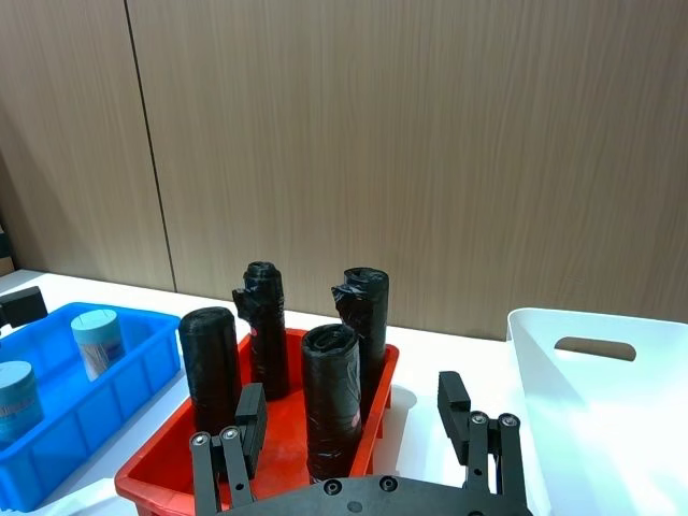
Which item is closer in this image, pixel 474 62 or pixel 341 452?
pixel 341 452

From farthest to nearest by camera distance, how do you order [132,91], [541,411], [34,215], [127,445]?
[34,215]
[132,91]
[541,411]
[127,445]

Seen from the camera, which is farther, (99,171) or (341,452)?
(99,171)

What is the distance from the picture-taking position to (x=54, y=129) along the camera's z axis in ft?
2.354

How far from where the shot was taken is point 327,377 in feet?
0.995

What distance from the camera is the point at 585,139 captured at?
483 mm

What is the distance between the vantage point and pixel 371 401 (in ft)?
1.435

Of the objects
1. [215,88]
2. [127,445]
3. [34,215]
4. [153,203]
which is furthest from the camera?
[34,215]

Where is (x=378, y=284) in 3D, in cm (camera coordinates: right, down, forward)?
(3.5, 2.5, 40.7)

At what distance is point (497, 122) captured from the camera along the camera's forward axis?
0.506 metres

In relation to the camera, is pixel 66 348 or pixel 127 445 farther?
pixel 66 348

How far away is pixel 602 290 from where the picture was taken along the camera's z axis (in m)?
0.536

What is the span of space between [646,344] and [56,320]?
0.697 m

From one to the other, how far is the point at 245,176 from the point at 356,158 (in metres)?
0.178

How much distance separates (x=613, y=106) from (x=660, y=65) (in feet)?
0.176

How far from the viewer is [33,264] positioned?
857 millimetres

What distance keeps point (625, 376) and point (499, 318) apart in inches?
6.82

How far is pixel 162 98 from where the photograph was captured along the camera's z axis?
63.7cm

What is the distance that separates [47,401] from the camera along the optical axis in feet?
1.632

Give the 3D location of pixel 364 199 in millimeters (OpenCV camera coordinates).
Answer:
(32, -83, 593)

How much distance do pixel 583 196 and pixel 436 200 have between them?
17.3 centimetres

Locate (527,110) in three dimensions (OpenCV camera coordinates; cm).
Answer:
(21.6, -17.3, 49.1)

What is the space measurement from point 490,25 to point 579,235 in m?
0.272
